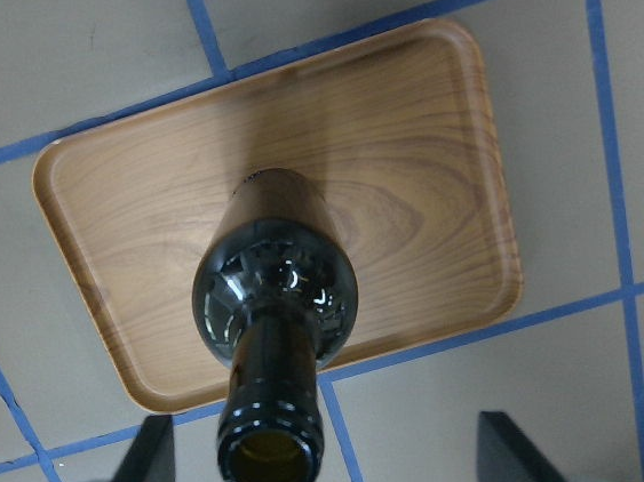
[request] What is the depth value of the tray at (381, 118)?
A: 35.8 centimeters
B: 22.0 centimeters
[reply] A
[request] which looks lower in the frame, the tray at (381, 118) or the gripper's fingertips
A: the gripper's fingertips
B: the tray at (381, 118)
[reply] A
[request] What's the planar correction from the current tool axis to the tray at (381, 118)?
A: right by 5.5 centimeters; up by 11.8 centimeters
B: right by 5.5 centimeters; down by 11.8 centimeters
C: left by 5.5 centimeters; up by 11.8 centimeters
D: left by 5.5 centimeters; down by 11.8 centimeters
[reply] A
